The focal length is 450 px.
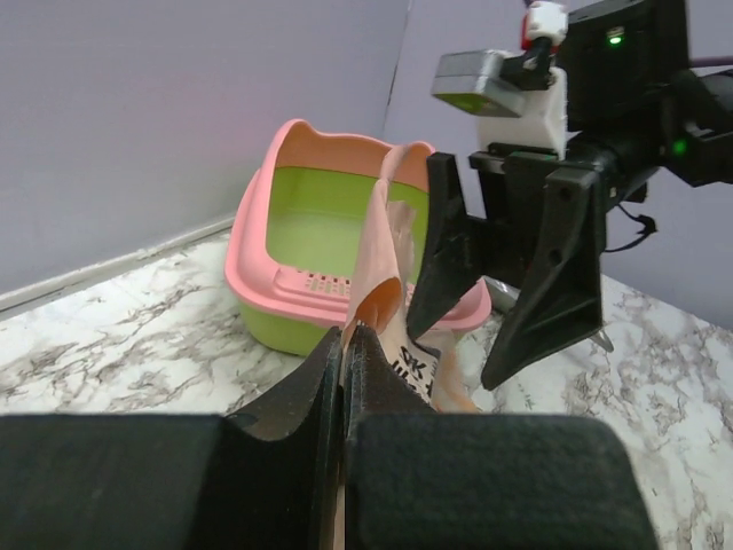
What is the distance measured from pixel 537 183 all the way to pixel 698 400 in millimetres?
476

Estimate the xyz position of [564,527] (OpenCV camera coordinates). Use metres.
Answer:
(0.012, 0.016, 0.028)

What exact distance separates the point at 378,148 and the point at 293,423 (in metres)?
0.626

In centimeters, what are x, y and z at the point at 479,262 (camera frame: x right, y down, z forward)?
(7.8, -1.3, 32.3)

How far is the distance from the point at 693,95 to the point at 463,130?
0.626 metres

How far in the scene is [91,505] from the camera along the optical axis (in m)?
0.029

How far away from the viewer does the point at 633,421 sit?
497 millimetres

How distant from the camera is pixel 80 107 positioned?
43.9cm

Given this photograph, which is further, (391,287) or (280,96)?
(280,96)

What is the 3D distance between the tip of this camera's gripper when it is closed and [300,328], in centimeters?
28.4

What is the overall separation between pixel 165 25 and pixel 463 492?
0.569 m

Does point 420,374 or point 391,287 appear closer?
point 391,287

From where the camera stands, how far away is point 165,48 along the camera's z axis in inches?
18.98

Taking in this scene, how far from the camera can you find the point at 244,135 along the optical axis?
0.637 m

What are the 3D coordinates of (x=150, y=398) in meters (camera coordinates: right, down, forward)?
(-0.195, 0.104, 0.395)

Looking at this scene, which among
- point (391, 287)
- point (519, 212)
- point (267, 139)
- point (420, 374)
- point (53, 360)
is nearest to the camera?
point (391, 287)

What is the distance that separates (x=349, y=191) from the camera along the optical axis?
0.709 m

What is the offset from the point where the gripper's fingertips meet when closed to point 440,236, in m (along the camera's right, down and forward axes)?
(0.053, -0.047, 0.144)

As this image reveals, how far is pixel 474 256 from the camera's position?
318mm

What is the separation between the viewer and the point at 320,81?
716 millimetres

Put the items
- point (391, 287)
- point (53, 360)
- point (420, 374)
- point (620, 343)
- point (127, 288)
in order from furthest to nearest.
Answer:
point (620, 343)
point (127, 288)
point (53, 360)
point (420, 374)
point (391, 287)

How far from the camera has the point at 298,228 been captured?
68.3cm

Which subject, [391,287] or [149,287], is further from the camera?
[149,287]

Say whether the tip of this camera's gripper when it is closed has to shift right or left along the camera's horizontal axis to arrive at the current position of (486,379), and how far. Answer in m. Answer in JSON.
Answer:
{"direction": "right", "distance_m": 0.071}

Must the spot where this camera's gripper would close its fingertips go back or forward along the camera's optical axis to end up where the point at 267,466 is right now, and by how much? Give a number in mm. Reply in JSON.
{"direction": "back", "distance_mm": 104}

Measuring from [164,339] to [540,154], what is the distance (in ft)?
1.274

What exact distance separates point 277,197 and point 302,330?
304mm
